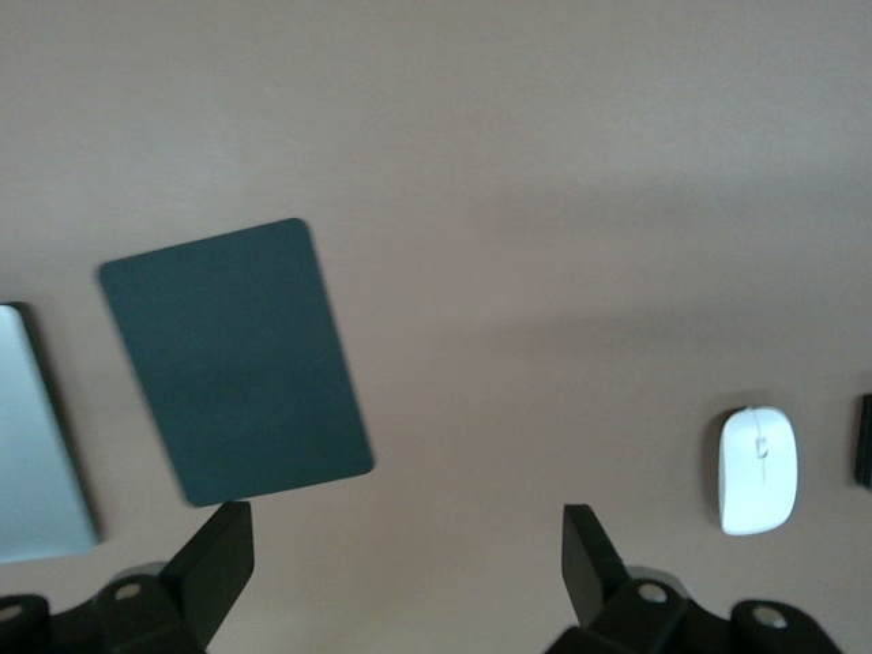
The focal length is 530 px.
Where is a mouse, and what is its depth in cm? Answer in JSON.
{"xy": [756, 470], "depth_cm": 41.4}
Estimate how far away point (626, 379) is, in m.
0.41
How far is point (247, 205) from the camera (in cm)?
37.5
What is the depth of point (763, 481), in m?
0.42
